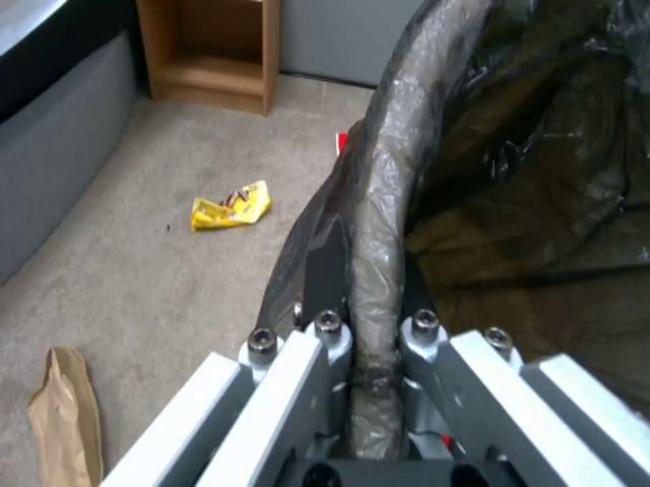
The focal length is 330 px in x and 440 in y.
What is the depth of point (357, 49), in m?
1.273
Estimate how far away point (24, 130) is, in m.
0.605
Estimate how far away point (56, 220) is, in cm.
69.3
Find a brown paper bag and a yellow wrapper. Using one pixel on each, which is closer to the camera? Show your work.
Brown paper bag: pixel (64, 413), depth ≈ 43.0 cm
Yellow wrapper: pixel (231, 204), depth ≈ 78.5 cm
Comparison: 43.0 < 78.5
Closer to the camera: brown paper bag
